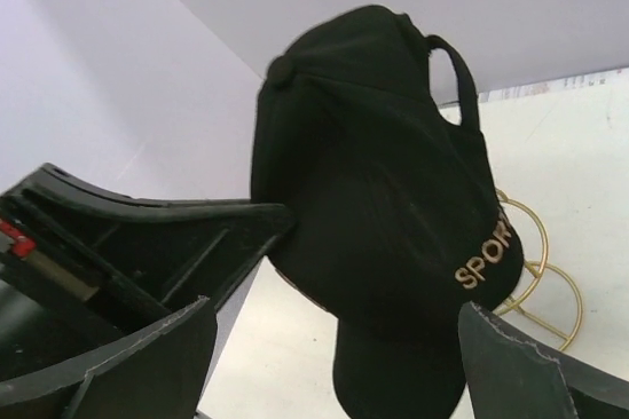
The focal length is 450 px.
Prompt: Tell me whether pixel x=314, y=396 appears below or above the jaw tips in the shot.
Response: below

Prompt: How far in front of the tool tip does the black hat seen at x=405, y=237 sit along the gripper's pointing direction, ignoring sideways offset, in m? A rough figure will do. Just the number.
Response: 0.07

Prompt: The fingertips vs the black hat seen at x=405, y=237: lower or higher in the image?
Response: lower

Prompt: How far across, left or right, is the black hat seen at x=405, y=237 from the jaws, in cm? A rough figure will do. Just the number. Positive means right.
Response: 3

